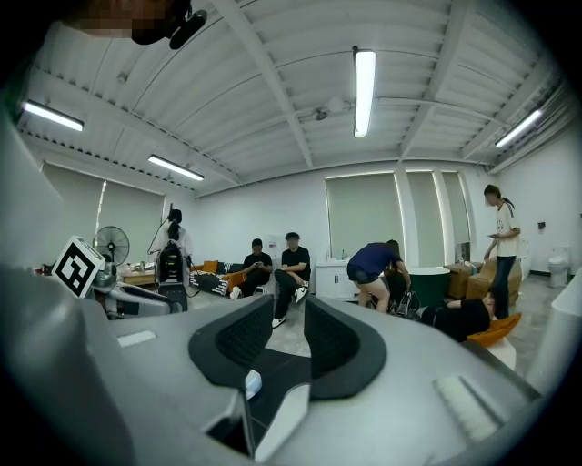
Operator: If you stretched a string from point (277, 162) straight to point (325, 108), how long would it be in feet? A rough figure will do. Write numbers in words.
Robot: six feet
Operator: Is distance camera to point (166, 212) smaller than 8 feet? (yes/no)
Robot: no
Operator: I'm trying to figure out if point (277, 162) or point (244, 230) is closer to the camera. Which?
Robot: point (277, 162)
Operator: Range to point (325, 108) in feet? A rough figure will do. Write numbers in words.
Robot: four feet
Operator: Tell me the distance from the viewpoint to point (199, 146). In feet, please. A rough figure will do. Write numbers in words.
Robot: six feet
Operator: For this image, determine the depth of point (319, 204). In feet, please. A rough figure will do. Write numbers in words.
Robot: nine feet
Operator: Where along the depth axis is point (358, 249), counting from the camera in feet? A rough figure will do. Write numbers in words.
Robot: eight feet
